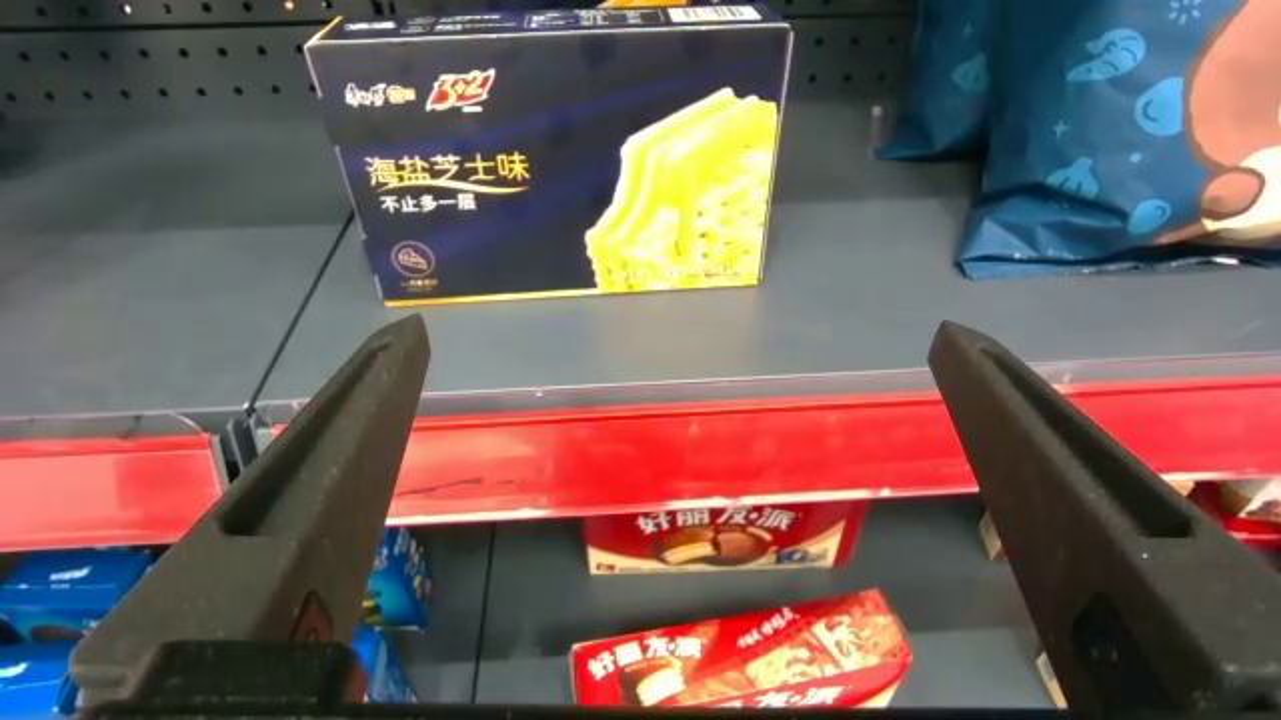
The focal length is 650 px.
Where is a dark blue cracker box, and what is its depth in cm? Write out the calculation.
Position in the image: (551, 149)
Edge pixels: (341, 163), (777, 138)
Apparent size = √((777 - 341)² + (163 - 138)²) = 437 px
True size ≈ 16.9 cm
Depth = focal length × true size / apparent size = 650 × 16.9 / 437 = 25.1 cm
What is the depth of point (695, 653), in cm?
47.2
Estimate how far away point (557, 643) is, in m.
0.59
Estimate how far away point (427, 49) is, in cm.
23.4
